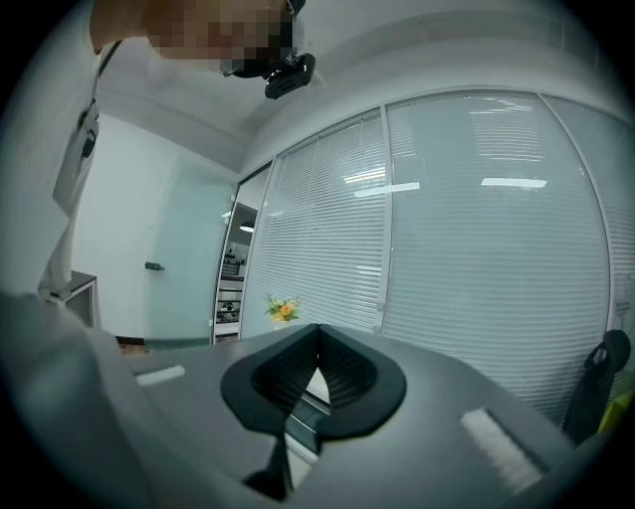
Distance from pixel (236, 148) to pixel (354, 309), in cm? 272.4
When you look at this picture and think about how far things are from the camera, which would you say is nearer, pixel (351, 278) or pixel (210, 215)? pixel (351, 278)
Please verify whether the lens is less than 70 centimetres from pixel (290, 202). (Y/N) N
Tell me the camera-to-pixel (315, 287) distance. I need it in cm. 77.5
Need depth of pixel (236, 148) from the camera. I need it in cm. 193.6
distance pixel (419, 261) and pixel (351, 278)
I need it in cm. 29.2
